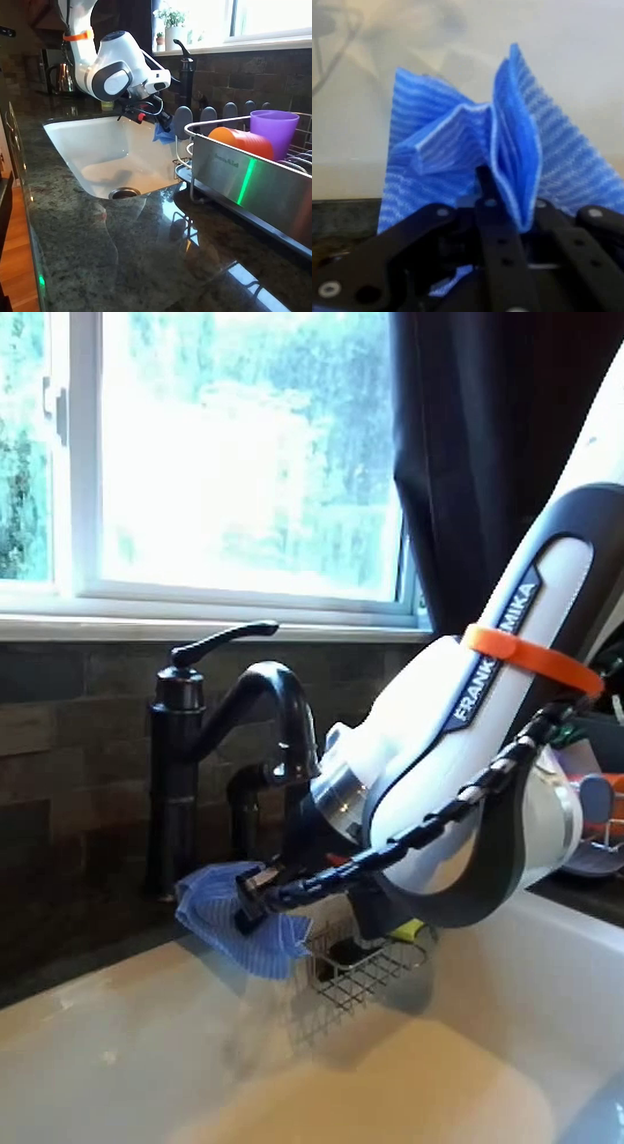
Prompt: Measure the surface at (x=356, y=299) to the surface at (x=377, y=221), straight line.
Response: 109 millimetres

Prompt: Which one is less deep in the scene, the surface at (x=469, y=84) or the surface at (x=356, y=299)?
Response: the surface at (x=356, y=299)

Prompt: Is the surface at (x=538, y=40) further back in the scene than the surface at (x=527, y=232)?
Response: yes

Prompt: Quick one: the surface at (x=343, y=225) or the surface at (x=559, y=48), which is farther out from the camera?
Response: the surface at (x=559, y=48)

